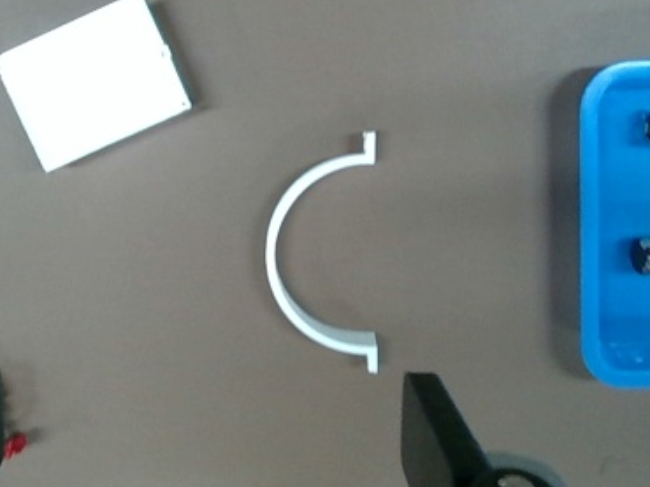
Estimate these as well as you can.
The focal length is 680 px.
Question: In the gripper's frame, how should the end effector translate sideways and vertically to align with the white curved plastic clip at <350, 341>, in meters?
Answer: It's 0.098 meters to the right and 0.130 meters down in the gripper's frame.

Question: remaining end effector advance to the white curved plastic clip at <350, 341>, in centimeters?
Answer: It's 39.1 centimeters.

